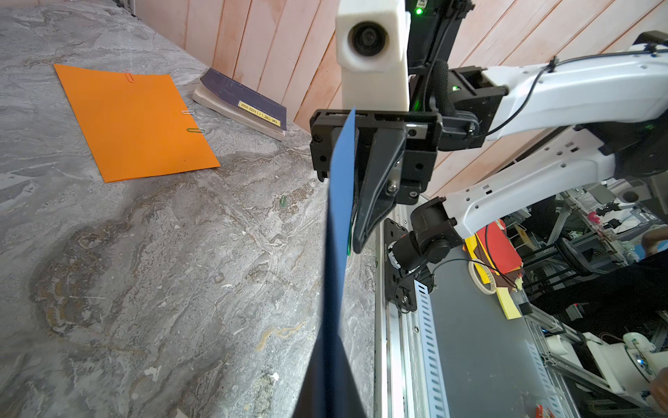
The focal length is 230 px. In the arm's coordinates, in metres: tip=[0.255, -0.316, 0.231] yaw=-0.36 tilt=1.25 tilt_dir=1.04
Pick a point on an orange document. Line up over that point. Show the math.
Orange document: at (134, 120)
Where the gripper would land: (228, 403)
Offset right in the picture: about -0.231 m
Offset up in the picture: about 0.313 m
Picture right, in the arm's axes = (cos(yaw), sin(yaw)) = (cos(-0.36), sin(-0.36)) = (0.936, -0.352)
Picture up, in the arm's axes = (-sin(yaw), cos(yaw)) = (0.352, 0.936)
Move = offset right * picture right + offset up * picture up = -0.231 * (0.936, -0.352) + 0.313 * (0.352, 0.936) = (-0.106, 0.374) m
New position = tip + move = (0.255, -0.316) + (-0.106, 0.374) = (0.149, 0.058) m
Length of the move = sqrt((-0.106)^2 + 0.374^2) = 0.389 m
Lined up to begin with (within 0.02 m)? 0.389 >= 0.02, so no
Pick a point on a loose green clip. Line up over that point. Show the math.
Loose green clip: at (283, 200)
Where the gripper would land: (228, 403)
Offset right in the picture: about 0.018 m
Offset up in the picture: about 0.277 m
Picture right, in the arm's axes = (cos(yaw), sin(yaw)) = (cos(-0.36), sin(-0.36)) = (0.936, -0.352)
Picture up, in the arm's axes = (-sin(yaw), cos(yaw)) = (0.352, 0.936)
Move = offset right * picture right + offset up * picture up = 0.018 * (0.936, -0.352) + 0.277 * (0.352, 0.936) = (0.114, 0.253) m
New position = tip + move = (0.255, -0.316) + (0.114, 0.253) = (0.369, -0.063) m
Length of the move = sqrt(0.114^2 + 0.253^2) = 0.277 m
Lined up to begin with (within 0.02 m)? 0.277 >= 0.02, so no
